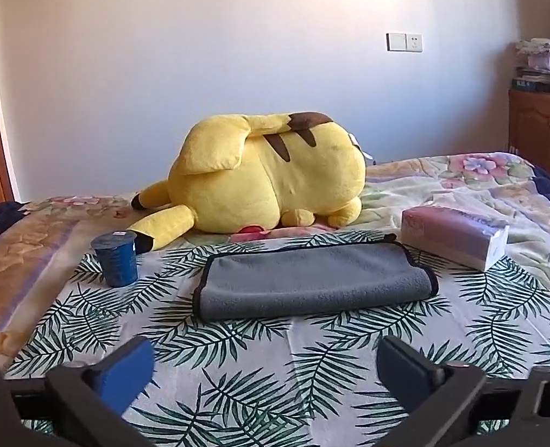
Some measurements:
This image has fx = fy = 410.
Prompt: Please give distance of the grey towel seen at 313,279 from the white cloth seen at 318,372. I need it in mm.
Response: Best guess: 166mm.

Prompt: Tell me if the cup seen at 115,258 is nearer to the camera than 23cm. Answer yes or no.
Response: no

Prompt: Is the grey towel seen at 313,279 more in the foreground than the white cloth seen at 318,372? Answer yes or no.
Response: no

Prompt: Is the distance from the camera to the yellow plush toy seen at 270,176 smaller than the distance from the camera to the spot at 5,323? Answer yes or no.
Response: no

